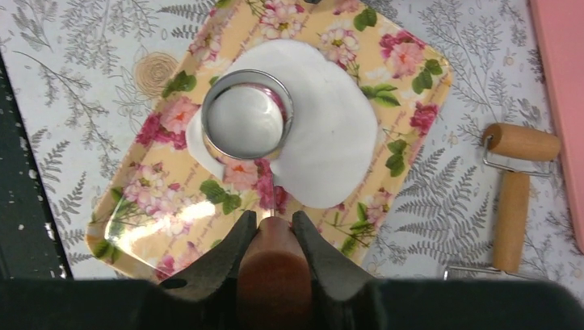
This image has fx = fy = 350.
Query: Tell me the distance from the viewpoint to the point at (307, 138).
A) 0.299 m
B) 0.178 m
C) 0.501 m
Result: A
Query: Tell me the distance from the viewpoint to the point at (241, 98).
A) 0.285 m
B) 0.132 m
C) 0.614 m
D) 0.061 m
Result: A
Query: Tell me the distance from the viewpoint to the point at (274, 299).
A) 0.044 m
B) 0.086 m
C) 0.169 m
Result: B
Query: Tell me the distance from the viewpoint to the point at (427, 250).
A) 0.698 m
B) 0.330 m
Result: B
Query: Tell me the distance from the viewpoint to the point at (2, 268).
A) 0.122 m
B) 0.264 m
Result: B
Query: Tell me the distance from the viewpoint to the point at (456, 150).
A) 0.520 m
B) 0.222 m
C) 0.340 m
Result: C
